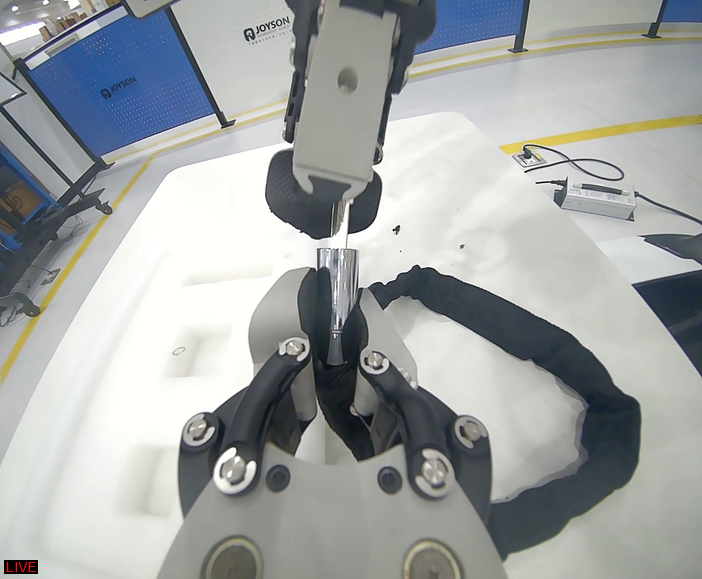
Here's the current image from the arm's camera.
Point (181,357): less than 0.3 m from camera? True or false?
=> True.
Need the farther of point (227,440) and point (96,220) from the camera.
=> Point (96,220).
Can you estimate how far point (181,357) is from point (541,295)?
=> Around 0.313 m.
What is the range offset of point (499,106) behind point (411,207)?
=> Around 1.394 m.
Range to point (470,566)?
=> Around 0.045 m.
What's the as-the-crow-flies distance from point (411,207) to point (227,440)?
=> Around 0.328 m.
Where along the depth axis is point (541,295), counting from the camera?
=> Around 0.222 m.
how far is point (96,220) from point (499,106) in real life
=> Around 3.151 m.
